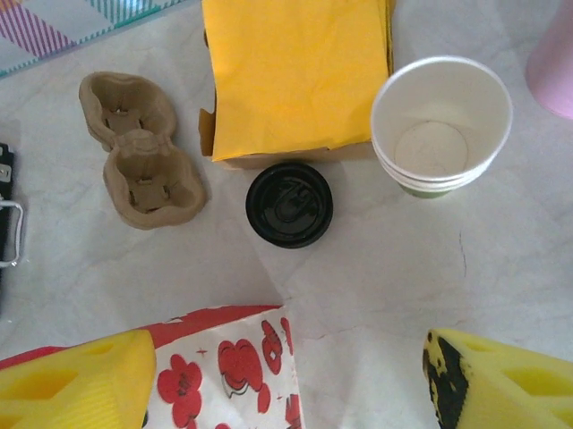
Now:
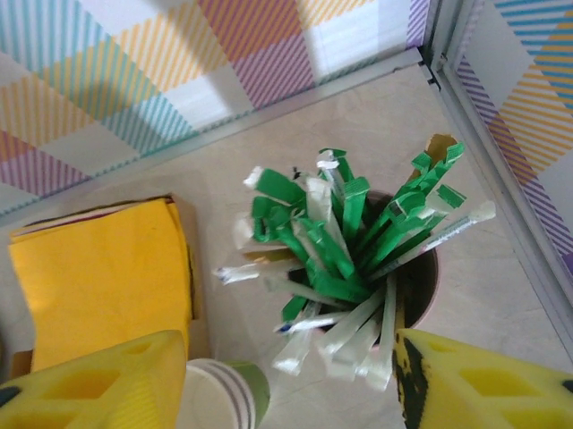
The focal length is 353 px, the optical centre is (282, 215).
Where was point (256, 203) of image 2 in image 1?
out of view
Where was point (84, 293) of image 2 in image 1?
[270, 59]
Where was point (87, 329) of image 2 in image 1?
[271, 93]
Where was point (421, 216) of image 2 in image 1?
out of view
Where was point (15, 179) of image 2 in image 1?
out of view
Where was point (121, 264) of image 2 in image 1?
[312, 30]
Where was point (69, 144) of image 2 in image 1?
out of view
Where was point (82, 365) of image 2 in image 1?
on the gripper
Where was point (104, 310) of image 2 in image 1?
[290, 76]
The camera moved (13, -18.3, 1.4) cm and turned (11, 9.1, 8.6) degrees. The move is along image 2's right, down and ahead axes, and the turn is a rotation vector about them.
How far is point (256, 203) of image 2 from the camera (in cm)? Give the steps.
In image 1: out of view, so can't triangulate
Depth ≈ 20.6 cm
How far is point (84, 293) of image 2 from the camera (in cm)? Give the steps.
In image 1: (270, 59)
Lens distortion: small
Corrected for the turn = (270, 59) rotated by (-11, -9.1, -8.6) degrees = (198, 139)
Parallax in y = 139 - 293 = -154 px
Pixels from centre = 139 - 215 = -76 px
Depth = (focal length × move down - pixels from centre × move ahead) / parallax = (353 × (-18.3) - (-76) × 1.4) / (-154) = (-6459.9 - (-106.4)) / (-154) = -6353.5 / (-154) = 41.3 cm
